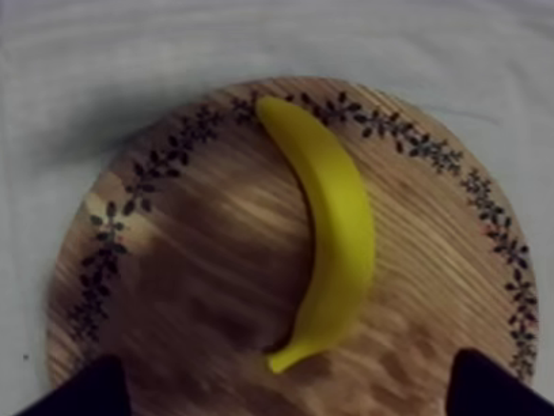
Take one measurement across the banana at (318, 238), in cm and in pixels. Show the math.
Actual size ≈ 12.8 cm
Endpoints: (313, 115), (323, 351)
Size in the image = sqrt((323 - 313)^2 + (351 - 115)^2) = 236 px
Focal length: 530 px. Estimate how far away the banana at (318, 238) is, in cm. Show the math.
Depth = focal length * actual size / size in the image = 530 * 12.8 / 236 = 28.7 cm
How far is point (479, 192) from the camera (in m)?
0.326
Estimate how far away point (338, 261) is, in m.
0.279
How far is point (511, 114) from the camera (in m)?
0.345
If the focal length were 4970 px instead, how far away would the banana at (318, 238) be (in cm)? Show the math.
Depth = focal length * actual size / size in the image = 4970 * 12.8 / 236 = 269.6 cm
